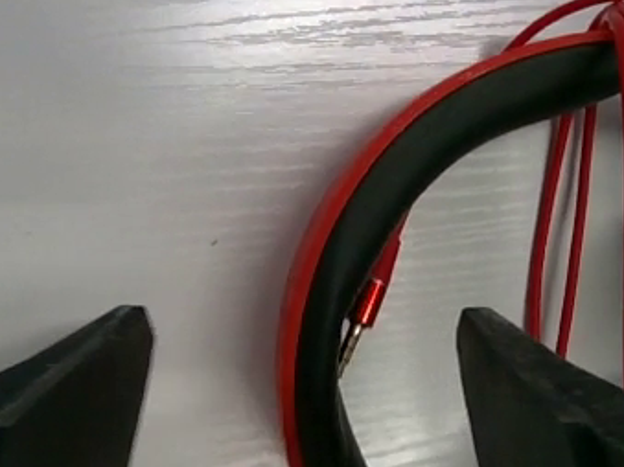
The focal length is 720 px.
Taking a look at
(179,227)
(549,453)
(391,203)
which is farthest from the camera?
(179,227)

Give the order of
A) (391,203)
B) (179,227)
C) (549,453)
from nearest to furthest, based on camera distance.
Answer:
(549,453)
(391,203)
(179,227)

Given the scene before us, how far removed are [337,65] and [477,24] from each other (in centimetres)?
4.1

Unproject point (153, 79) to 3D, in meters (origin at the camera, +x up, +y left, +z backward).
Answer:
(0.037, 0.038, -0.174)

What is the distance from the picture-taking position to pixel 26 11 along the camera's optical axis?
167mm

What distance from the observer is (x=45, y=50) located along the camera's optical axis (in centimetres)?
16.8

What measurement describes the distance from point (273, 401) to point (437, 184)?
0.234 ft

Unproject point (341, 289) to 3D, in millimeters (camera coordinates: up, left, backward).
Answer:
(-12, -6, -155)

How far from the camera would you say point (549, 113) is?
167 millimetres

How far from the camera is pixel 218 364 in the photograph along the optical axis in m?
0.182

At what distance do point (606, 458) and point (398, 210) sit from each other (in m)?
0.093

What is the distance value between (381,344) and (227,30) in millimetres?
90

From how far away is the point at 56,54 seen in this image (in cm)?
16.9

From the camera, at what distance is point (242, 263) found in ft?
0.596

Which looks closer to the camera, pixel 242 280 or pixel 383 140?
pixel 383 140

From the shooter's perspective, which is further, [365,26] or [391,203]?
[365,26]

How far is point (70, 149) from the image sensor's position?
17.1cm

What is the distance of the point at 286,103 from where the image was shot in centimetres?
18.2

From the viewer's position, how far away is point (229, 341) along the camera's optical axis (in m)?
0.182

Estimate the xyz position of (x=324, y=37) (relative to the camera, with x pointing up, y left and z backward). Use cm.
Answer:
(5.0, -0.3, -18.3)

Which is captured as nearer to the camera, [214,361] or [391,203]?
[391,203]

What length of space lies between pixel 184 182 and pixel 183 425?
2.39 inches

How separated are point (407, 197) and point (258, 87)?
0.049 meters
